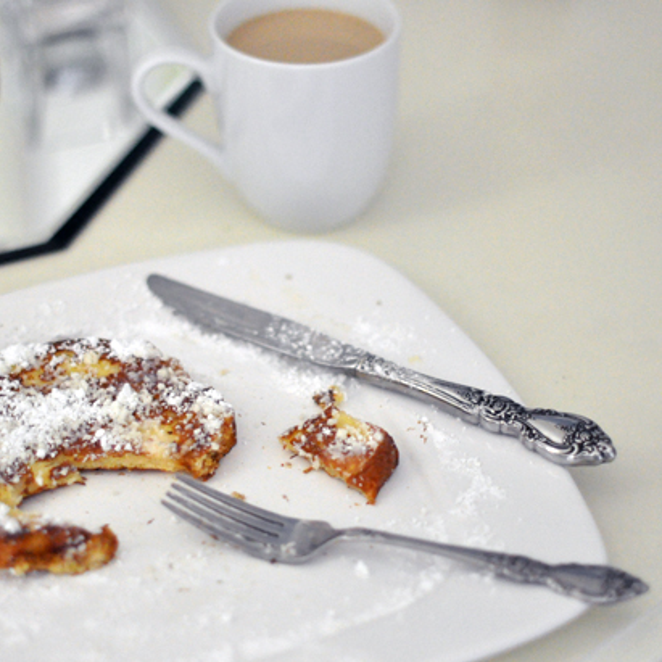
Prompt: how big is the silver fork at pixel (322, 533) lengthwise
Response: 7.1 inches

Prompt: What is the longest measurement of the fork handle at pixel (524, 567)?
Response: 4.4 inches

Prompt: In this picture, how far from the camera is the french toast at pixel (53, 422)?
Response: 23.1 inches

